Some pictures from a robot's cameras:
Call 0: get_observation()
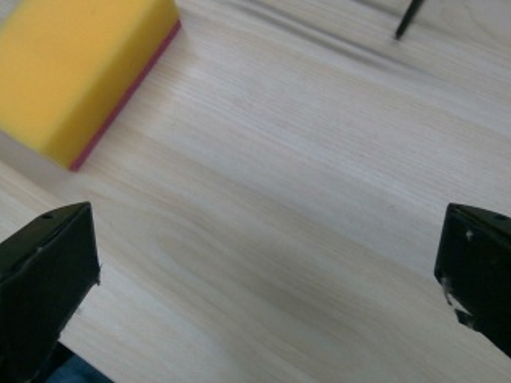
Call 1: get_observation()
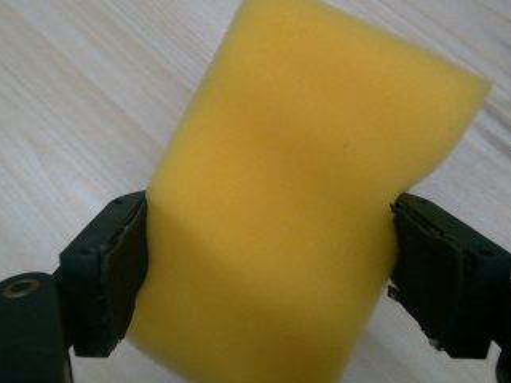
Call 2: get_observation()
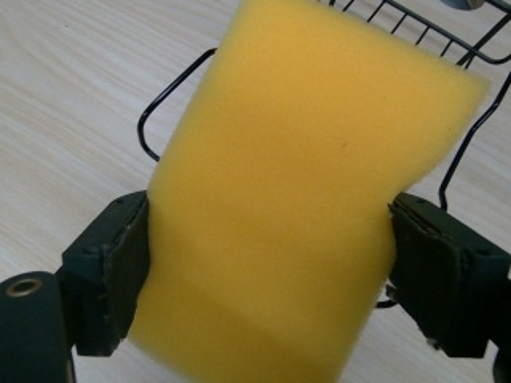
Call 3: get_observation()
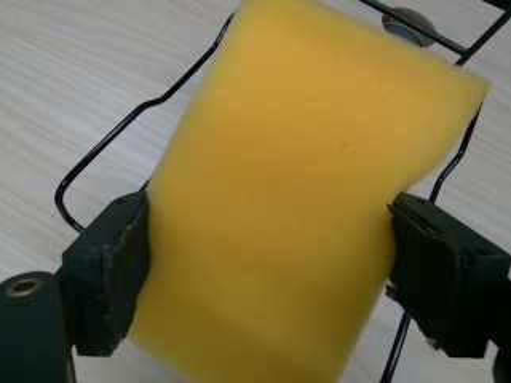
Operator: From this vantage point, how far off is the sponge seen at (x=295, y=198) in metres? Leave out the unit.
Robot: 0.090
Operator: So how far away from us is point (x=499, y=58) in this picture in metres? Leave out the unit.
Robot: 0.311
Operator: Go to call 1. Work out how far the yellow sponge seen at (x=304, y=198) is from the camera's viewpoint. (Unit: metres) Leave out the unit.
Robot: 0.091
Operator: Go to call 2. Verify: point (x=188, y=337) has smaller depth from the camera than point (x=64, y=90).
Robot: Yes.
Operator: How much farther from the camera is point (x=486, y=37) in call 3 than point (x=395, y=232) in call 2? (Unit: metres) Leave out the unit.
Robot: 0.100
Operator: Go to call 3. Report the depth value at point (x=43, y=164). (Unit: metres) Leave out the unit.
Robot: 0.197
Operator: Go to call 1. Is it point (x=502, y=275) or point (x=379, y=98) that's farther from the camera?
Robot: point (x=379, y=98)
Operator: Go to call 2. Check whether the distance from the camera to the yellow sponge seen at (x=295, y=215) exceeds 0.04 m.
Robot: Yes.
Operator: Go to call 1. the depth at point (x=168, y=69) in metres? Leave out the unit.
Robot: 0.158
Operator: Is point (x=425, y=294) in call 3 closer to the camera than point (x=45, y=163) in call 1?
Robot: Yes.
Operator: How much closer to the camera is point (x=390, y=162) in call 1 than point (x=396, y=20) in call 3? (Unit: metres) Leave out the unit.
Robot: 0.210
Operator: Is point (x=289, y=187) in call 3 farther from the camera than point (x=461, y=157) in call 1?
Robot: No.
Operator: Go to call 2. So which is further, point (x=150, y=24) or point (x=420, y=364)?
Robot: point (x=150, y=24)
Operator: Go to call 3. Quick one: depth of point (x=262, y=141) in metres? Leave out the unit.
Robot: 0.090
